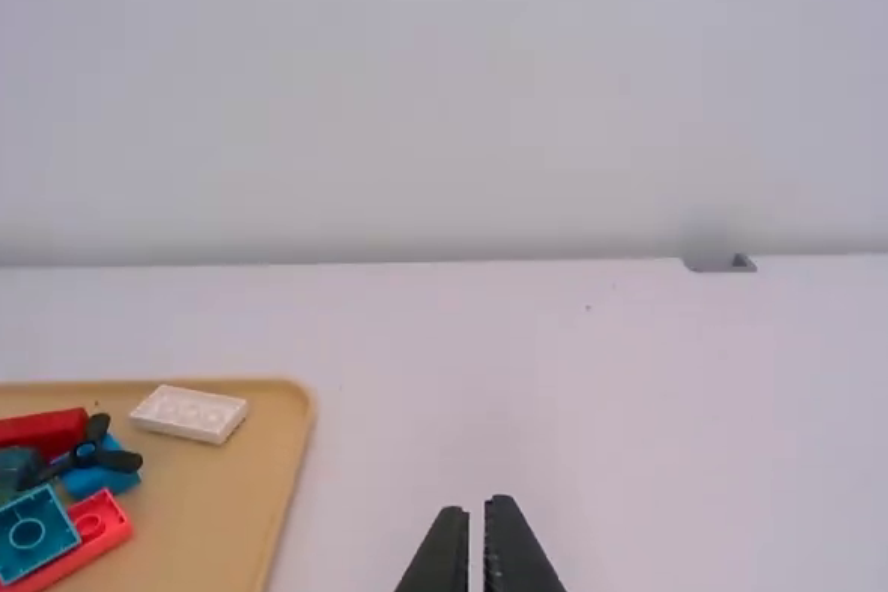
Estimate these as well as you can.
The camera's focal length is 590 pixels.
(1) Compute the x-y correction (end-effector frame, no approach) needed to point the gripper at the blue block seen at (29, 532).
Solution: The planar move that aligns the end effector with the blue block seen at (29, 532) is 21.0cm to the left and 13.7cm down.
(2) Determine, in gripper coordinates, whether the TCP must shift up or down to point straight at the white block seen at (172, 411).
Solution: For pointing at the white block seen at (172, 411), the required vertical shift in the gripper's frame is down.
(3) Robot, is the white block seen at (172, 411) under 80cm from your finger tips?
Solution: Yes
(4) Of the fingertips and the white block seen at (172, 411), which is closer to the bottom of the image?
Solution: The fingertips are closer to the bottom edge than the white block seen at (172, 411).
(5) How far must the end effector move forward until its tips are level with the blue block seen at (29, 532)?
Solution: The approach depth from the fingertips to the blue block seen at (29, 532) is about 13.1cm.
